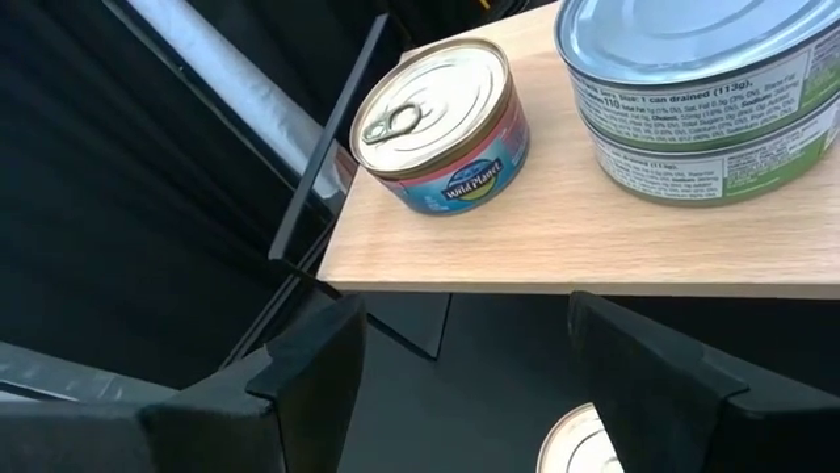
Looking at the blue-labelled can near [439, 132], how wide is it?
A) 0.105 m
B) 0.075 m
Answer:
B
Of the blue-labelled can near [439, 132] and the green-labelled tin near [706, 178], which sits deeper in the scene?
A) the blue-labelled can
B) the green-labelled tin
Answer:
A
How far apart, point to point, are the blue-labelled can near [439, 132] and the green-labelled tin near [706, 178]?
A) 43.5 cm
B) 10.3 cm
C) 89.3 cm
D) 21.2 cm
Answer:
B
